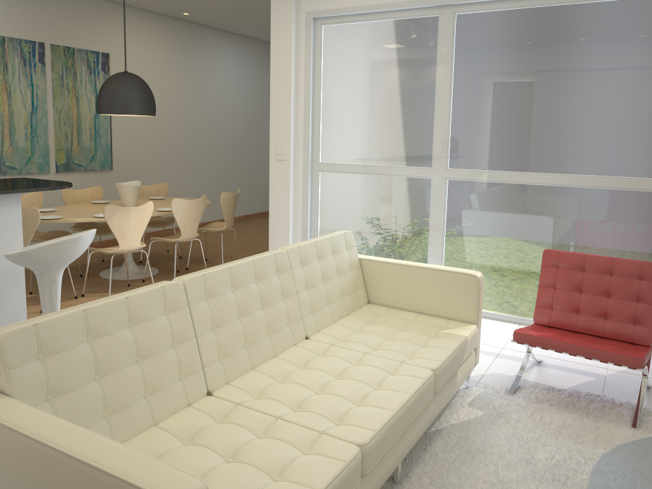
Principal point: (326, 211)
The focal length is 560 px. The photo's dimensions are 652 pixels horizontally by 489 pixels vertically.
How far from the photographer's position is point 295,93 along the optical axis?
5.51m

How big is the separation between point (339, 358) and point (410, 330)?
2.05ft

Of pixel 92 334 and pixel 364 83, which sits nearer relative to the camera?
pixel 92 334

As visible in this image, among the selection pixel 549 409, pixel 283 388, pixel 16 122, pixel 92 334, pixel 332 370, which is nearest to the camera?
pixel 92 334

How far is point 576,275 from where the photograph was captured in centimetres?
365

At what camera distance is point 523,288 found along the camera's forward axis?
4713 millimetres

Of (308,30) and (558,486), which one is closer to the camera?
(558,486)

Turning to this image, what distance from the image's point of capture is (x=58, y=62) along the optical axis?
262 inches

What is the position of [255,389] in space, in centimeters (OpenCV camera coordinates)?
(-31, 78, 245)

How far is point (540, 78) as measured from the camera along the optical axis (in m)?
4.47

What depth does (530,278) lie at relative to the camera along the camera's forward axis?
468 centimetres

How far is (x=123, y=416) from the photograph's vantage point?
2.01 metres

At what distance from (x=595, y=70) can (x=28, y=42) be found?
5.83m

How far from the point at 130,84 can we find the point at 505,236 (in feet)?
12.9

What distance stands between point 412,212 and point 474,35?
1603 millimetres

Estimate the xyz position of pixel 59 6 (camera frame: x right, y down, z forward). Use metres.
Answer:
(-3.14, -2.42, 6.64)

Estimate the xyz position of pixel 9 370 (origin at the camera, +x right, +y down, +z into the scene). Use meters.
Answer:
(-0.96, 0.48, 1.71)

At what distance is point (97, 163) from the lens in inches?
286

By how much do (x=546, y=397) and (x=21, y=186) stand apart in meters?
3.32

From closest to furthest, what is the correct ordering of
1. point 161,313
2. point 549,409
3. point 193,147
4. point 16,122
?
point 161,313, point 549,409, point 16,122, point 193,147

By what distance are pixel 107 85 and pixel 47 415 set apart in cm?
477

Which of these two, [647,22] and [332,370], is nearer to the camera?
[332,370]

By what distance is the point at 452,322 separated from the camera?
3404 millimetres
